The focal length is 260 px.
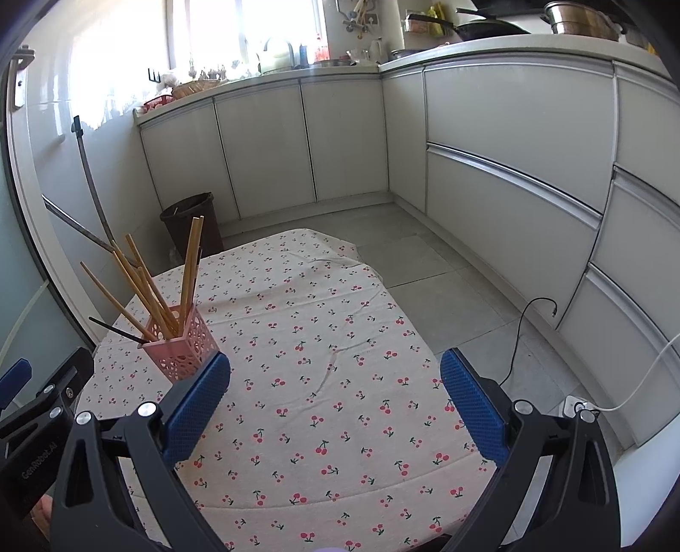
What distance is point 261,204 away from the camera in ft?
4.108

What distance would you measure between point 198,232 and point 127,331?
0.364 metres

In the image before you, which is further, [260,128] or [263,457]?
[260,128]

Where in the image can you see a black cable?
(518,336)

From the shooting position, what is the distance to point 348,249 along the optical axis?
640 mm

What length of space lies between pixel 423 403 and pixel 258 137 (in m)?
1.212

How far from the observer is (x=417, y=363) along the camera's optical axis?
0.318 metres

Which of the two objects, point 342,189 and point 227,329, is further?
point 342,189

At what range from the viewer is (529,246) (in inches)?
22.07

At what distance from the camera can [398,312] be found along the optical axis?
1.319 ft

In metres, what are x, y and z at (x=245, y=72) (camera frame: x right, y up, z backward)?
(-0.602, 1.328, -1.250)

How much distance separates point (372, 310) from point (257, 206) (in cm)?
104.4

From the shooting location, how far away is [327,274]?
0.500 m

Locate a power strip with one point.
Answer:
(578, 406)

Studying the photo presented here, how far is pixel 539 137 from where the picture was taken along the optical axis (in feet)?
1.358

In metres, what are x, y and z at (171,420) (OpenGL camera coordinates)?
(-0.052, -0.044, -0.060)

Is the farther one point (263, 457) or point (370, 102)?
point (370, 102)

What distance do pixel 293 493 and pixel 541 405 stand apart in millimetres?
590

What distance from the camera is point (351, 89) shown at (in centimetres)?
103.0

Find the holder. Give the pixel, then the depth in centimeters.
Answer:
(182,349), 26.3 centimeters
